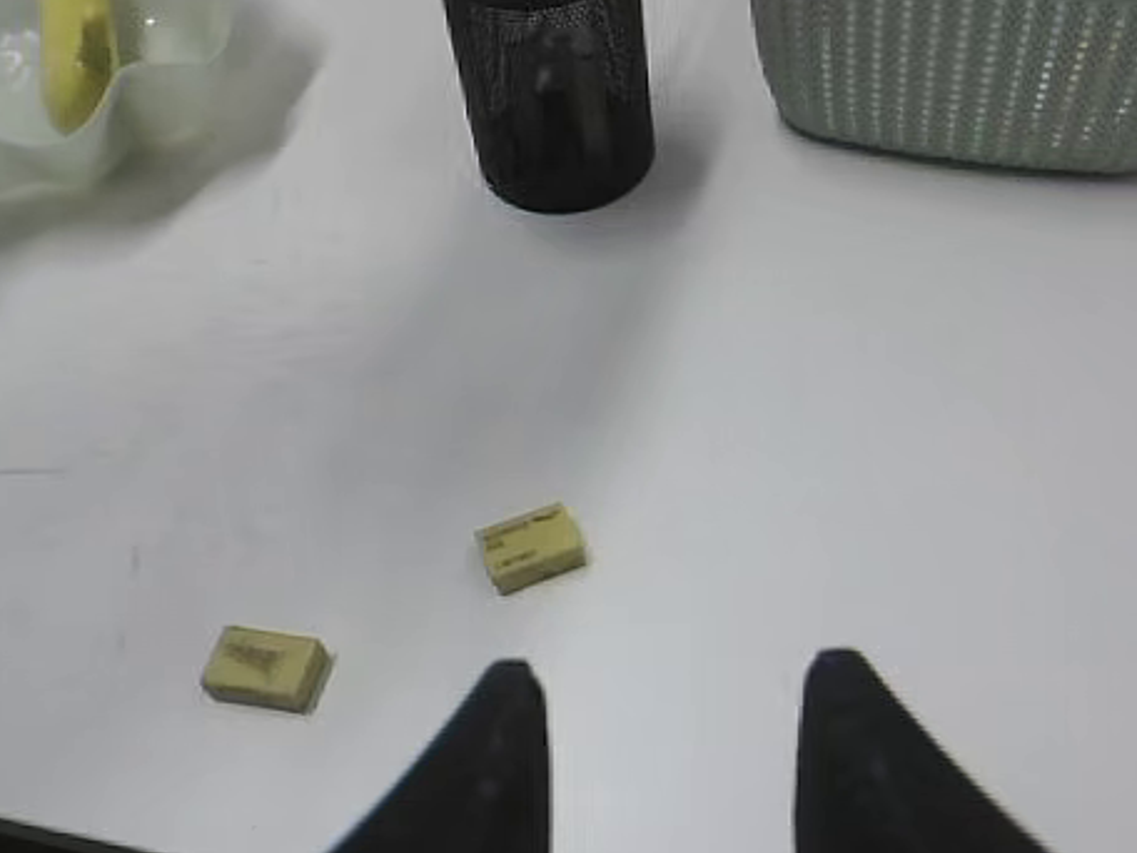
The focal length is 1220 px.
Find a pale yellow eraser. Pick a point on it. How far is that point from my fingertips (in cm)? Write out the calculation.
Where the fingertips would meet: at (675, 758), depth ≈ 12.1 cm
Pale yellow eraser: at (529, 547), depth ≈ 38.9 cm
Forward = object depth - fingertip depth = 38.9 - 12.1 = 26.8 cm
Right of the fingertips ≈ -4.9 cm
Down from the fingertips ≈ -1.1 cm
Distance = √(forward² + right² + down²) = √(26.8² + (-4.9)² + (-1.1)²) = 27.3 cm
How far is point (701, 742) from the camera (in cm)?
35.7
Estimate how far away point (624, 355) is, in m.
0.452
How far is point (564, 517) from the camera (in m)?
0.397
